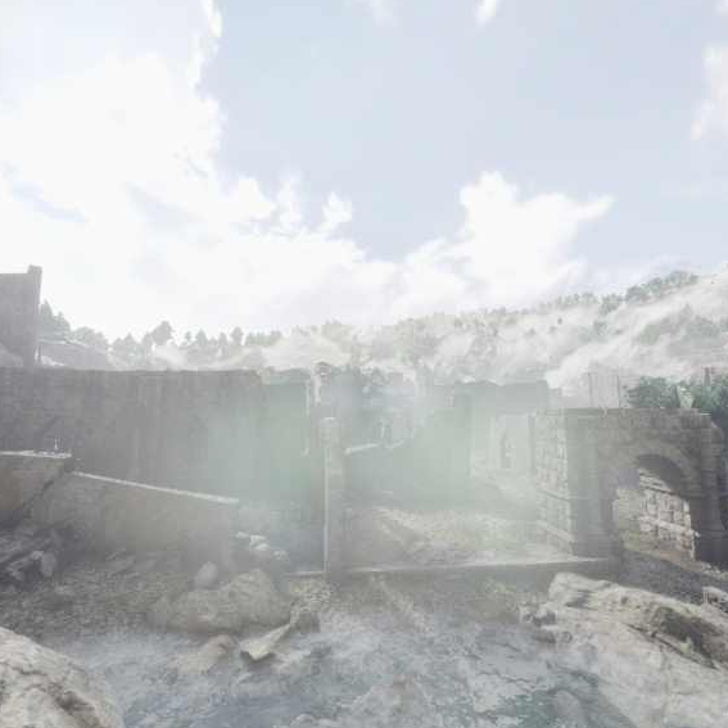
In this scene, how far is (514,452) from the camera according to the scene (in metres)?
42.6

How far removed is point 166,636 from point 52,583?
4.48 metres

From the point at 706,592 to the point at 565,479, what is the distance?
5.64 meters

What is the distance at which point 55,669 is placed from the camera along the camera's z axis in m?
8.80

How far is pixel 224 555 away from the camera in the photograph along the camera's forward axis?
584 inches

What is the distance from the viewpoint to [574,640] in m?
12.2

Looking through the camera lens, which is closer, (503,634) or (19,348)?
(503,634)

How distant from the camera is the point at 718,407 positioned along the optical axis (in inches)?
1039

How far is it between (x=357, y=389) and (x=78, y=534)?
147 ft

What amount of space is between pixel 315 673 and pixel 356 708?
2160 millimetres

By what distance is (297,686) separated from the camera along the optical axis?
1074 cm

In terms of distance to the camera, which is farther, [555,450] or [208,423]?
[208,423]

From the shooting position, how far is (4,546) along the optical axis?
13776 mm

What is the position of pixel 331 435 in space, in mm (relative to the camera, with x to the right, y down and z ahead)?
(-1267, 2921, 16463)

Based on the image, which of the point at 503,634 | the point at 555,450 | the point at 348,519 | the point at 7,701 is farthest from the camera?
the point at 348,519

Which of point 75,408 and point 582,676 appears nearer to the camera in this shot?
point 582,676

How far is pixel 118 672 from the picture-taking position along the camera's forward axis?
34.4 ft

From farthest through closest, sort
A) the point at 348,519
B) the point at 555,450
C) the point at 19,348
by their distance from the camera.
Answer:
the point at 19,348, the point at 348,519, the point at 555,450

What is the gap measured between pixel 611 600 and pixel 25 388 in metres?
30.0

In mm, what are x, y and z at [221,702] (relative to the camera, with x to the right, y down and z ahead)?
(-3506, 8392, 10157)

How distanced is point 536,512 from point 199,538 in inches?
722

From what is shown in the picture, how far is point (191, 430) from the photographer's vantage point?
3364 cm

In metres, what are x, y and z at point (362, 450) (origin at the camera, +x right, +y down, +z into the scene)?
(-0.05, 5.67, 26.72)
